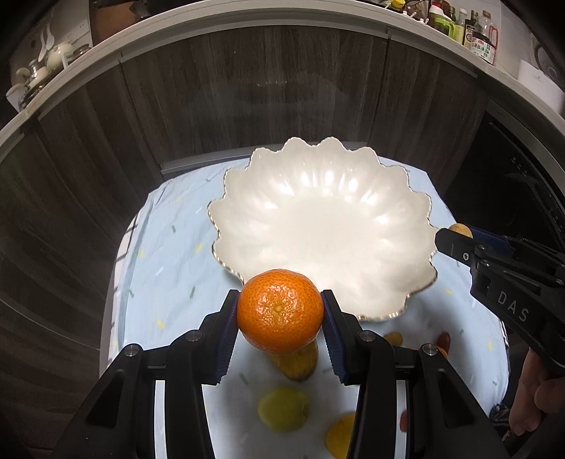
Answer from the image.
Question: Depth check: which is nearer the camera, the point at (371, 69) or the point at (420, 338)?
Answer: The point at (420, 338), I think.

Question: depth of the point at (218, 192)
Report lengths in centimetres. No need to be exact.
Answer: The point at (218, 192) sits about 34cm away.

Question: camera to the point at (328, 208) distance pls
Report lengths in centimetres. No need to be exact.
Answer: That's 31cm.

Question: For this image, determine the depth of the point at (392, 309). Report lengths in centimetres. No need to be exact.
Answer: About 17cm from the camera.

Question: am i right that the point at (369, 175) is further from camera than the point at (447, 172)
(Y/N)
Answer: N.

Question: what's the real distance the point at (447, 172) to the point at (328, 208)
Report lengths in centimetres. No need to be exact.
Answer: The distance is about 65cm.

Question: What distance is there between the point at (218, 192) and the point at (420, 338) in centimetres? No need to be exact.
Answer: approx 36cm

